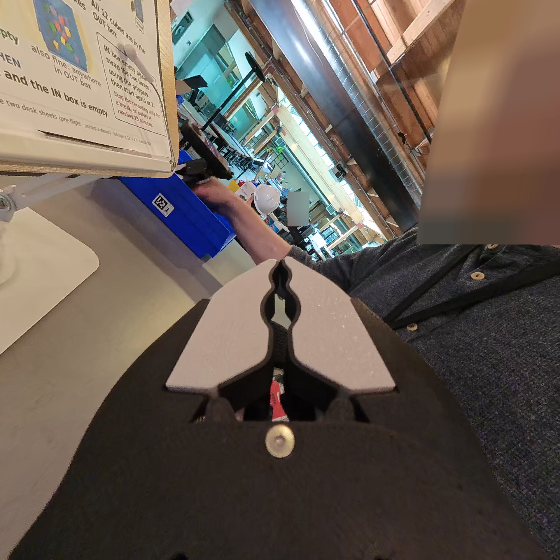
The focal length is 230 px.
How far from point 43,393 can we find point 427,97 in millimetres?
4584

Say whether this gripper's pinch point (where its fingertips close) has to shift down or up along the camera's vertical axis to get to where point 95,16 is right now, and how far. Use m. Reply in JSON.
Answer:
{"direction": "up", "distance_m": 0.176}

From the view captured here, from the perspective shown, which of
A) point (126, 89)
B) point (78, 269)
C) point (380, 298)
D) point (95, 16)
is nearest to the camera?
point (95, 16)

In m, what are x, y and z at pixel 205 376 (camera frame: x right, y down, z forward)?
(-0.021, 0.027, 0.066)

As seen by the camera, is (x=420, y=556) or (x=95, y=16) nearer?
(x=420, y=556)

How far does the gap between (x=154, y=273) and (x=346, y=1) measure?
4624 mm

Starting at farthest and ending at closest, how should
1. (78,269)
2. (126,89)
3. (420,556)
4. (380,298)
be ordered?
(380,298) > (78,269) > (126,89) > (420,556)

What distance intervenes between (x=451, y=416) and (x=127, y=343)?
32.3 centimetres

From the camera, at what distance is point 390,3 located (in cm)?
277.1

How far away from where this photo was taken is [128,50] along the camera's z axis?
0.643ft

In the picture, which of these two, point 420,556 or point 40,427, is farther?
point 40,427

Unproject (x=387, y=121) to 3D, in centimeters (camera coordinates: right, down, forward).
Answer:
(149.8, -221.9, 328.3)

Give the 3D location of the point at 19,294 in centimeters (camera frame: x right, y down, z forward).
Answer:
(-25.0, 1.4, 22.6)

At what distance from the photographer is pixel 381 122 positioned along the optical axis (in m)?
3.269

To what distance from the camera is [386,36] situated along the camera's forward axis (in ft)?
10.367

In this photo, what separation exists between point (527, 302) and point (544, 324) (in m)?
0.031

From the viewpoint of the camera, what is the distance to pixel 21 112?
122 mm

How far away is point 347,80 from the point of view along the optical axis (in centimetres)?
314.5

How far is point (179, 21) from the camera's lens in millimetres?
4997

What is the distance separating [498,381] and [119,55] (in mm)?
419

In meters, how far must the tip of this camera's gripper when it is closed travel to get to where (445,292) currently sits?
0.273

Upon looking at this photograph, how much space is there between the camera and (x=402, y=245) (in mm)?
454

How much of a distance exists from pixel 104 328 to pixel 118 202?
11.11 inches

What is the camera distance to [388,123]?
10.800ft

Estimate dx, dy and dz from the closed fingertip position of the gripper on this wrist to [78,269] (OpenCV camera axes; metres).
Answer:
(-0.249, -0.003, 0.147)

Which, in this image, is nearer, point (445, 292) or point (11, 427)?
point (11, 427)

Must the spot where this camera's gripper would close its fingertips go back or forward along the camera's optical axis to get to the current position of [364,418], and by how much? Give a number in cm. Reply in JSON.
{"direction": "back", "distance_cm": 8.6}
